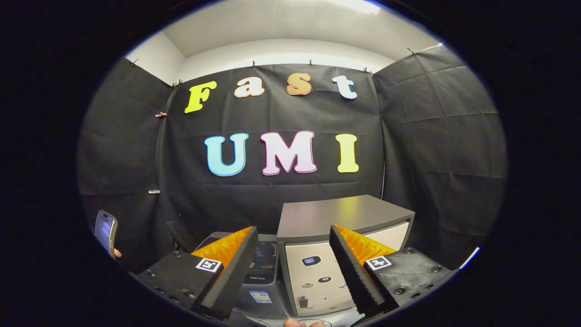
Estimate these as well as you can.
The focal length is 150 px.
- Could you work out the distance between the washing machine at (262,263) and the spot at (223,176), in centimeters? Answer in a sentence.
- Taking depth into account, the washing machine at (262,263) and the spot at (223,176) are 66.8 cm apart.
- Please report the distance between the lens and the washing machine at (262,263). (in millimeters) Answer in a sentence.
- In camera coordinates, the washing machine at (262,263) has a depth of 438 mm.
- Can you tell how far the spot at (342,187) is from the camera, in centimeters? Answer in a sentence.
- The z-distance from the camera to the spot at (342,187) is 94.5 cm.
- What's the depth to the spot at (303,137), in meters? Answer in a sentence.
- The distance from the camera to the spot at (303,137) is 0.948 m.
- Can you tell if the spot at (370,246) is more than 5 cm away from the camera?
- Yes.
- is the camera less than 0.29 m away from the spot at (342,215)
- No.
